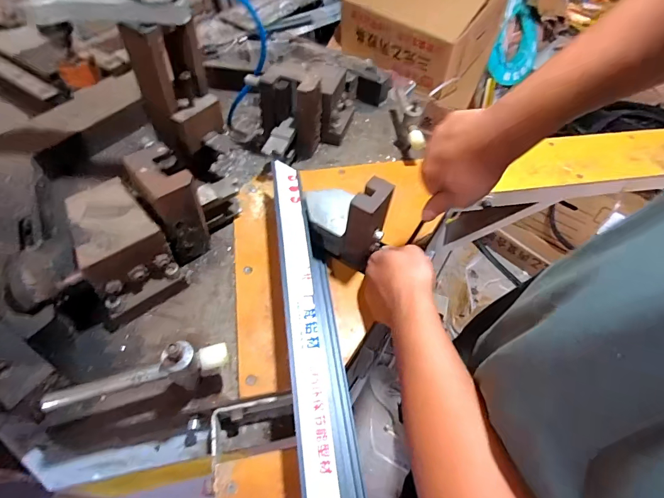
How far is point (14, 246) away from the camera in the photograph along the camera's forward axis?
43.1 centimetres

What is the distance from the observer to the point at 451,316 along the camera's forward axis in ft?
5.00

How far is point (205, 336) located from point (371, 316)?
19.8 cm

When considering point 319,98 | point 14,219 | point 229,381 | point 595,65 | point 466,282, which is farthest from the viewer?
point 466,282

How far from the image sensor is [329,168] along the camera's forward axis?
0.63m

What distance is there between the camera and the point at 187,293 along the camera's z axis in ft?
1.54

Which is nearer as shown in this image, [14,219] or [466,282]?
[14,219]

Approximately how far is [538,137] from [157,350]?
44.0cm

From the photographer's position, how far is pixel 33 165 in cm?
52.4

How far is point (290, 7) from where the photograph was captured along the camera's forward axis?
1.73 m

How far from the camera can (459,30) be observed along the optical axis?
4.504 ft

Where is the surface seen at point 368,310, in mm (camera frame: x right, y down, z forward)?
(45, 75, 465)

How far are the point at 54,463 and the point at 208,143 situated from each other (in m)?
0.41

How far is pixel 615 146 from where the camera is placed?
2.375 ft

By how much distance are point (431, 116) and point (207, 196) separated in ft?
4.11

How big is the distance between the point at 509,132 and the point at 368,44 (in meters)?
1.35

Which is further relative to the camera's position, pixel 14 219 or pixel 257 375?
pixel 14 219

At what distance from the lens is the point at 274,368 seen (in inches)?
16.62

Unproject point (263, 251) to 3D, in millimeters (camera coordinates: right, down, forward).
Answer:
(-91, 3, 505)

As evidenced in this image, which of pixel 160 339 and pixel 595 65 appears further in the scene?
pixel 160 339

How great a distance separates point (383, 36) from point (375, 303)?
131.5 cm

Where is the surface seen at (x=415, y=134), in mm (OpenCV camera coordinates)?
(136, -186, 618)

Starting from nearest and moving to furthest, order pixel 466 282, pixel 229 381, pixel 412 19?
pixel 229 381
pixel 412 19
pixel 466 282
